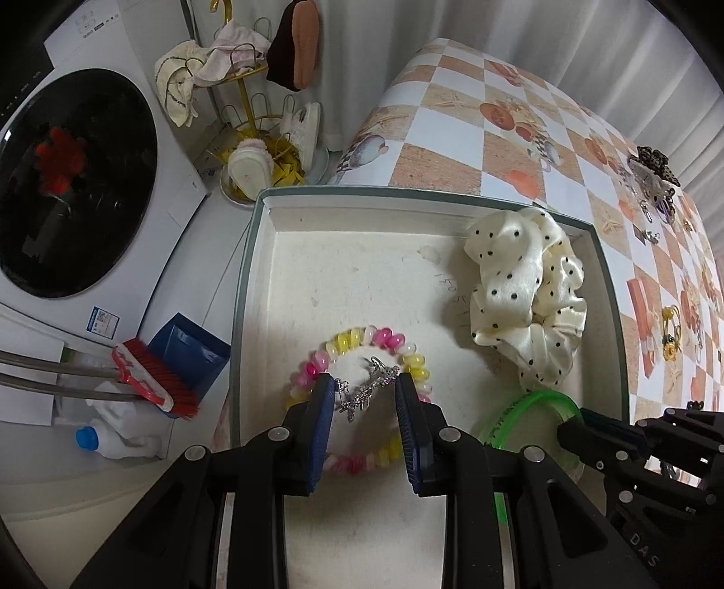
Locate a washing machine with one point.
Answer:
[77,181]

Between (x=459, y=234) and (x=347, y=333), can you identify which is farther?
(x=459, y=234)

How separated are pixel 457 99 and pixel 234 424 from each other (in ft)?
1.08

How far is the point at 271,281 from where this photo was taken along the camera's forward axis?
144mm

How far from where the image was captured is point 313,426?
0.08 metres

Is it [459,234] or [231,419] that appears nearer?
[231,419]

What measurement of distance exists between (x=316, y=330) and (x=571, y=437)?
153mm

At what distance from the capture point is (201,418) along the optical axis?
2.071 feet

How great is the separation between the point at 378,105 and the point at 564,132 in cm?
24.5

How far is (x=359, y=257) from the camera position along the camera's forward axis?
0.497ft

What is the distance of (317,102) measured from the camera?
680 millimetres

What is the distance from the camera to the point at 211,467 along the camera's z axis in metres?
0.06

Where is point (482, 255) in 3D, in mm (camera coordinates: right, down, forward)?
(60, -28, 132)

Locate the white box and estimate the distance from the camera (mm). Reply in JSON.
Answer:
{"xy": [362, 254], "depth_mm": 152}

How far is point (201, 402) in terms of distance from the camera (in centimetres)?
64.6

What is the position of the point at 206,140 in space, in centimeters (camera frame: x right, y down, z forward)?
(-66.3, -70.6, 87.0)

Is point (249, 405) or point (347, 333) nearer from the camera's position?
point (249, 405)

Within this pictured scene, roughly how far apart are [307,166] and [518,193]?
786 millimetres

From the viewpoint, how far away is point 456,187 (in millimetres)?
178
